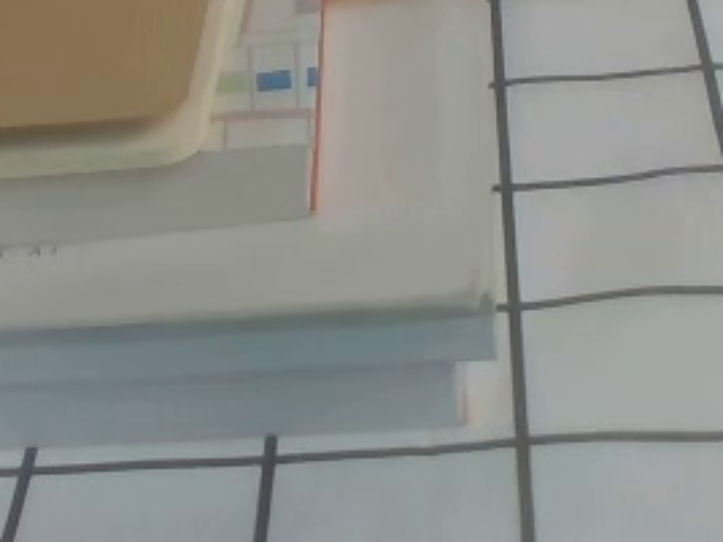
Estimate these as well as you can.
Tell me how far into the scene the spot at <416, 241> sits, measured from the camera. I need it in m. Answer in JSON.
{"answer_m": 0.315}
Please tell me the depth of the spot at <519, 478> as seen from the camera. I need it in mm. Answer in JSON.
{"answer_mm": 316}
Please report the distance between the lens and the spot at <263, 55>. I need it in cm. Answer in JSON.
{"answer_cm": 35.5}
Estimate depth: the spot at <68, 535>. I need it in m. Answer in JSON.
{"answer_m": 0.322}
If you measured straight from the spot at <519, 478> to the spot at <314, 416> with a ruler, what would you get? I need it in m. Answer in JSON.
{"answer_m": 0.044}
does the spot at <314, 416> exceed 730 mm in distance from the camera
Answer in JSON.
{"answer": false}
